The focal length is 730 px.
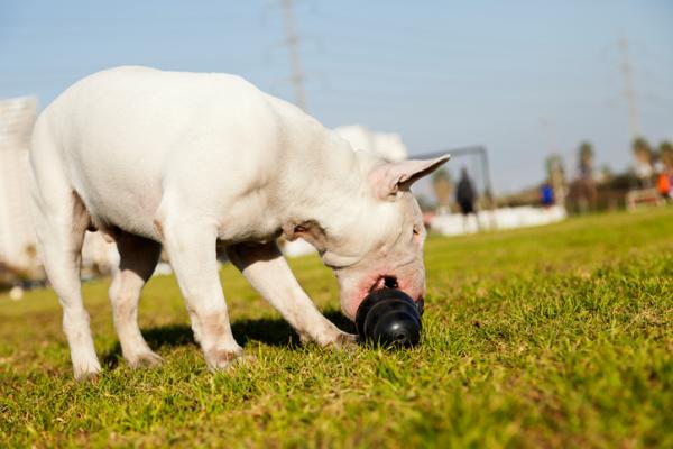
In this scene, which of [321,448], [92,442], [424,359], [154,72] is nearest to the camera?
[321,448]

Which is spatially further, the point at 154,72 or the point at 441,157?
the point at 154,72

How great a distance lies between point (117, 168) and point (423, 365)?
7.03 ft

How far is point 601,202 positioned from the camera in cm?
4975

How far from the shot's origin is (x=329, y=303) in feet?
21.6

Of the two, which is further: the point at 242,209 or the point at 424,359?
the point at 242,209

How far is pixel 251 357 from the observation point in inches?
146

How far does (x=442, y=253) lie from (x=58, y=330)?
8242 mm

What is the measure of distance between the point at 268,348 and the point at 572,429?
2.60 meters

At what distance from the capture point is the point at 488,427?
81.0 inches

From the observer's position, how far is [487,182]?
2959 centimetres

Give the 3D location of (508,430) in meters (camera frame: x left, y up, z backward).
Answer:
(-0.46, -0.55, -1.97)

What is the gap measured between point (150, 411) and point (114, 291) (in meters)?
2.41

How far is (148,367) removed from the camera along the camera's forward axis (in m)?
4.42

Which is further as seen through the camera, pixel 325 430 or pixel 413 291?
pixel 413 291

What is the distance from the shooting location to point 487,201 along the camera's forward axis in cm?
3080

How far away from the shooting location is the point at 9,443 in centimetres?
291

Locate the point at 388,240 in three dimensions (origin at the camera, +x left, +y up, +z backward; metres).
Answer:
(-0.29, -0.09, -4.05)

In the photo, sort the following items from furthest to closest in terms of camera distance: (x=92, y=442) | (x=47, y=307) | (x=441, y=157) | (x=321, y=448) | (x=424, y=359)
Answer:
(x=47, y=307) > (x=441, y=157) > (x=424, y=359) > (x=92, y=442) > (x=321, y=448)

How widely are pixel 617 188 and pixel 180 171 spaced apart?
60198 millimetres

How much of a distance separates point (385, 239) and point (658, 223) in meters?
12.9

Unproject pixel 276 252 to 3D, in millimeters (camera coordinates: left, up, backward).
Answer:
(372, -170, -4543)

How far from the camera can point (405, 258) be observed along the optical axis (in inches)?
162
